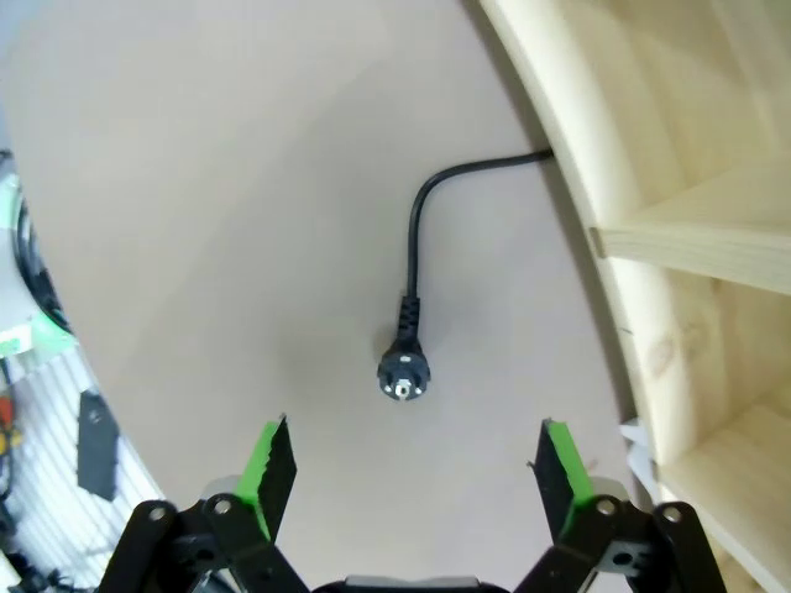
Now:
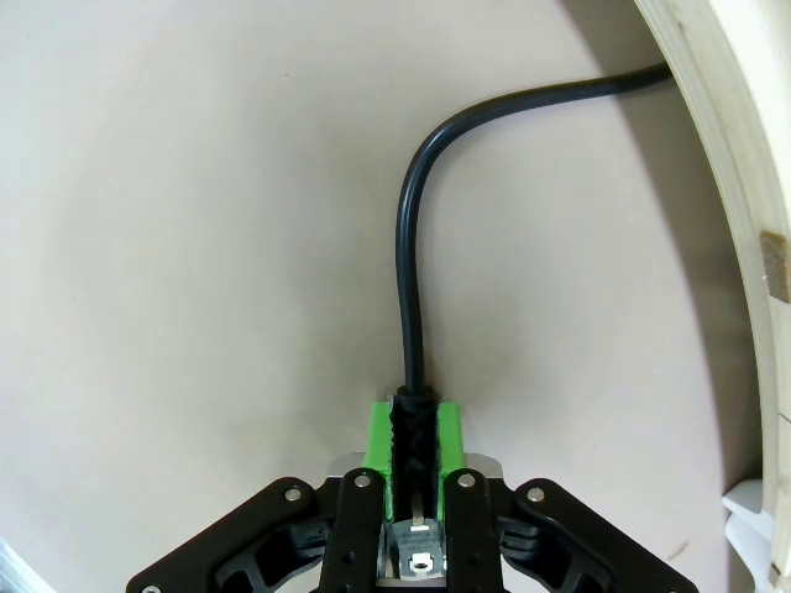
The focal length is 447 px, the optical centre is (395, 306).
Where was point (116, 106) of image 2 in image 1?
[302, 137]
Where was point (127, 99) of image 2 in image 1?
[309, 135]
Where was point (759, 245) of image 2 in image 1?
[591, 234]
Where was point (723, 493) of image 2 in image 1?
[620, 423]
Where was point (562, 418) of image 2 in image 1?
[504, 332]
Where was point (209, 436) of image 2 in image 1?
[315, 316]
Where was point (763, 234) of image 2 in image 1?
[590, 228]
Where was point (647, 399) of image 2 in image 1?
[554, 332]
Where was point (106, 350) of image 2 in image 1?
[267, 260]
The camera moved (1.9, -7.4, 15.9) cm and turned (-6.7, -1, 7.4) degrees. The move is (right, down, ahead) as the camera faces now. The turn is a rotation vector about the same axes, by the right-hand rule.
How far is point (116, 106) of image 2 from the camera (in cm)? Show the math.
Match in image 1: (302, 137)
Lens distortion: too large to triangulate
Depth by eye ≈ 12.3 cm
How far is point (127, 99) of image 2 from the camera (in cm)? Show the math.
Match in image 1: (309, 135)
Lens distortion: too large to triangulate
Depth by eye ≈ 12.3 cm
